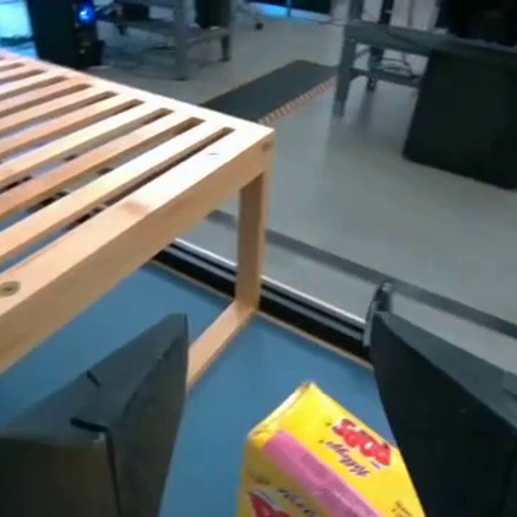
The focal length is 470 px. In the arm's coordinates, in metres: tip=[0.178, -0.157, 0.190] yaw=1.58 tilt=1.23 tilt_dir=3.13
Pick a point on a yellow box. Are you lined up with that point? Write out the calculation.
Yellow box: at (325, 471)
Going straight down, the gripper lands at: (268, 430)
Gap right in the image ≈ 0.029 m
Gap up in the image ≈ 0.017 m (measured in the arm's xy plane; from this camera angle, the point appears below the landing spot)
Image right, in the arm's axes = (cos(yaw), sin(yaw)) = (cos(1.58), sin(1.58)) = (-0.009, 1.000)
Image up, in the arm's axes = (-sin(yaw), cos(yaw)) = (-1.000, -0.009)
Move = gap right × image right + gap up × image up = 0.029 × (-0.009, 1.000) + 0.017 × (-1.000, -0.009) = (-0.017, 0.029) m
New position = tip + move = (0.178, -0.157) + (-0.017, 0.029) = (0.161, -0.128) m
Length of the move = √((-0.017)² + 0.029²) = 0.034 m
Lined up (within 0.02 m)? 0.034 ≥ 0.02, so no
